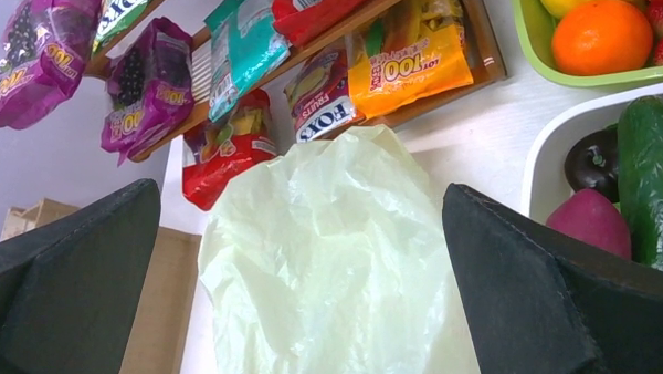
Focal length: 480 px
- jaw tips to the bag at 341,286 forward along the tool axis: 11.4 cm.
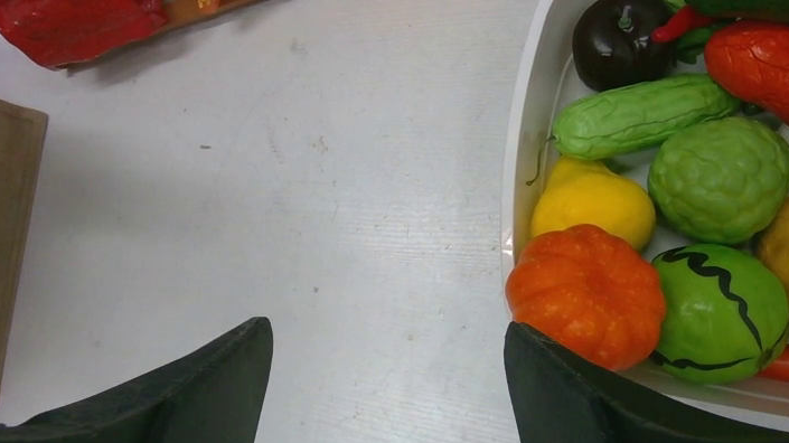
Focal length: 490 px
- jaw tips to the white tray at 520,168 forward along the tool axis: 15.9 cm.
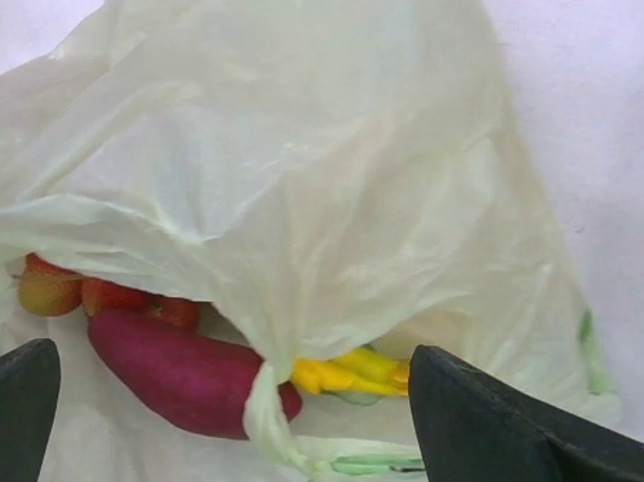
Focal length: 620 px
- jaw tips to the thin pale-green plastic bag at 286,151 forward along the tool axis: 7.6 cm.
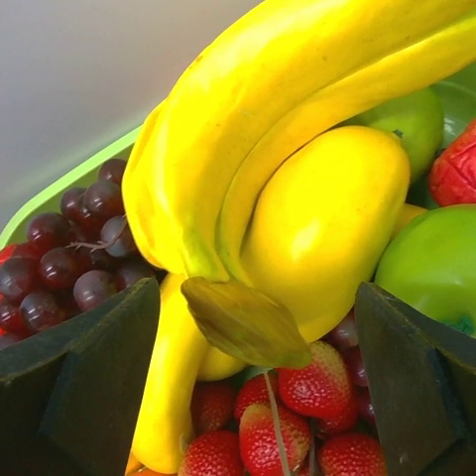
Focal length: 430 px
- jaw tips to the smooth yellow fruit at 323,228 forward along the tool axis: 3.7 cm.
